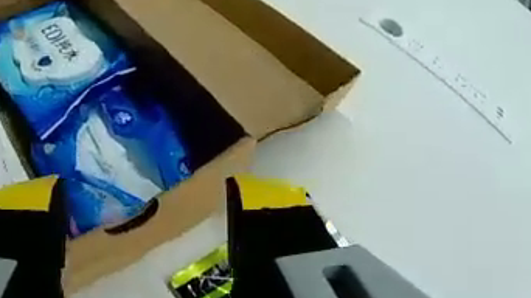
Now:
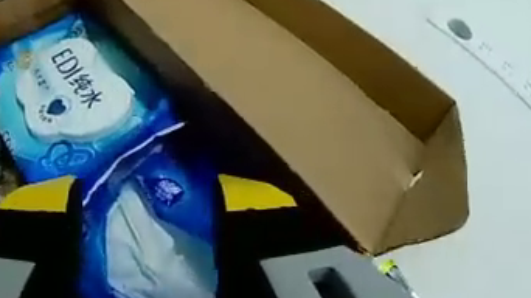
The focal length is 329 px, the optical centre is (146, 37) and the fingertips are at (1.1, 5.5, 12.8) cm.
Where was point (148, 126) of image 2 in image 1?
[111, 69]
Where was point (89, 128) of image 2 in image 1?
[69, 73]
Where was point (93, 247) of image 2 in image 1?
[66, 151]
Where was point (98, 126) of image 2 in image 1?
[76, 72]
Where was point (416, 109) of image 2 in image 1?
[325, 75]
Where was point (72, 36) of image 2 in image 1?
[57, 16]
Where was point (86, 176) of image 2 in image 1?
[63, 105]
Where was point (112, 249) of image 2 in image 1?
[80, 152]
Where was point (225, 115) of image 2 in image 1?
[171, 67]
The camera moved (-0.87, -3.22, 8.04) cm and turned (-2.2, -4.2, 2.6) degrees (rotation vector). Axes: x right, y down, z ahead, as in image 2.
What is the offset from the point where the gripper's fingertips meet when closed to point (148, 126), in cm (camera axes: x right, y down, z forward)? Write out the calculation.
In image 1: (111, 69)
Lens distortion: small
With the camera's turn undone = (111, 69) rotated by (2.2, 4.2, -2.6) degrees = (136, 57)
Disparity in y = 57 - 126 = -69 px
Pixels from centre = 57 - 37 = 20 px
Depth = (focal length * move down - pixels from centre * move ahead) / disparity = (329 * (-3.22) - 20 * 8.04) / (-69) = (-1059.38 - 160.8) / (-69) = -1220.18 / (-69) = 17.7 cm
Right of the camera = (x - centre x) * depth / focal length = (148 - 146) * 17.7 / 329 = 0.1 cm
Down from the camera = (y - centre y) * depth / focal length = (126 - 37) * 17.7 / 329 = 4.8 cm
Offset = (right, down, depth) - fingertips = (0.1, 4.8, 17.7) - (1.1, 5.5, 12.8) = (-1.0, -0.7, 4.9) cm
Between the fingers? no
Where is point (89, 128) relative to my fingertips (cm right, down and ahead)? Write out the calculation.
In image 1: (69, 73)
Lens distortion: small
With the camera's turn undone = (69, 73) rotated by (2.2, 4.2, -2.6) degrees = (96, 63)
Disparity in y = 63 - 128 = -65 px
Pixels from centre = 63 - 37 = 26 px
Depth = (focal length * move down - pixels from centre * move ahead) / disparity = (329 * (-3.22) - 26 * 8.04) / (-65) = (-1059.38 - 209.04) / (-65) = -1268.42 / (-65) = 19.5 cm
Right of the camera ≈ -3.5 cm
Down from the camera ≈ 5.6 cm
Offset = (right, down, depth) - fingertips = (-3.5, 5.6, 19.5) - (1.1, 5.5, 12.8) = (-4.6, 0.1, 6.7) cm
Between the fingers? no
